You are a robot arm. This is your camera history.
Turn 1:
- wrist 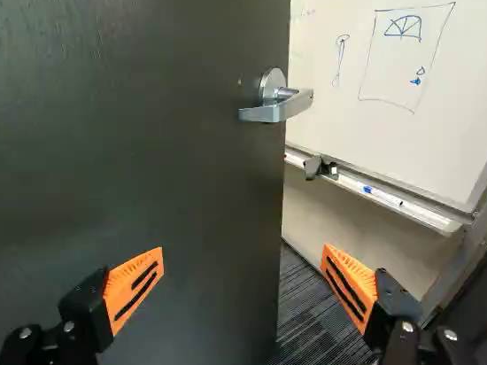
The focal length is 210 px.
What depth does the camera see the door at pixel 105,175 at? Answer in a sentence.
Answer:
Along the camera's viewing axis, the door at pixel 105,175 is 0.178 m out.
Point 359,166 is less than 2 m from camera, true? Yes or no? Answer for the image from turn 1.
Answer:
yes
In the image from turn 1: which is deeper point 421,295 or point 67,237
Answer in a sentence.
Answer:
Of point 421,295 and point 67,237, the more remote from the camera is point 421,295.
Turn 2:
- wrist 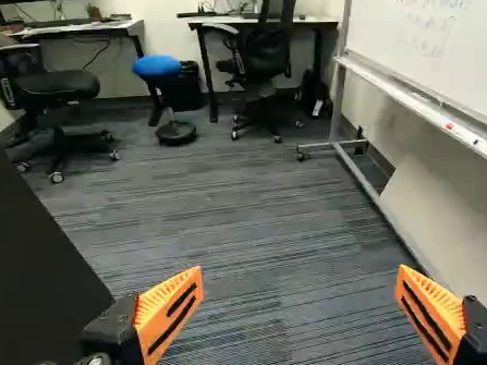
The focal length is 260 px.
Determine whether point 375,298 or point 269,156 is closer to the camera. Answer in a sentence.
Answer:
Between point 375,298 and point 269,156, the one that comes first in depth is point 375,298.
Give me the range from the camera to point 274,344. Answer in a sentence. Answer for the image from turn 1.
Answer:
From where the picture was taken, point 274,344 is about 0.871 m away.
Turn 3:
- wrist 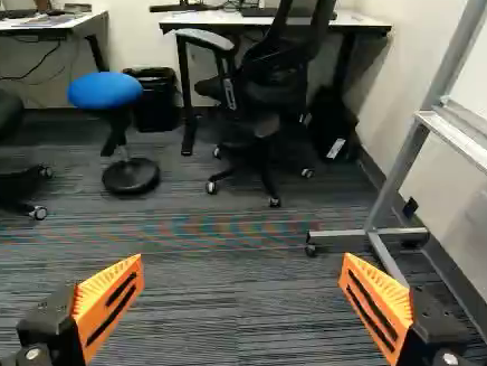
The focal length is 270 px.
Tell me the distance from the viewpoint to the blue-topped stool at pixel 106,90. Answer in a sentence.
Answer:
The camera is separated from the blue-topped stool at pixel 106,90 by 1.138 m.
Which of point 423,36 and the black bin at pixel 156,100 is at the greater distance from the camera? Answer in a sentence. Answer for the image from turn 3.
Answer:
Given point 423,36 and the black bin at pixel 156,100, the farther one from the lens is the black bin at pixel 156,100.
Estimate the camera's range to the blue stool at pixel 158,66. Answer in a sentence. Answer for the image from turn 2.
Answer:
The distance from the camera to the blue stool at pixel 158,66 is 1.970 m.
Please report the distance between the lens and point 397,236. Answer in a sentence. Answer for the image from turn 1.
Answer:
The camera sees point 397,236 at a depth of 0.811 m.
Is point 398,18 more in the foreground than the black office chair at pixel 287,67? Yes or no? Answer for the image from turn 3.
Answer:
no
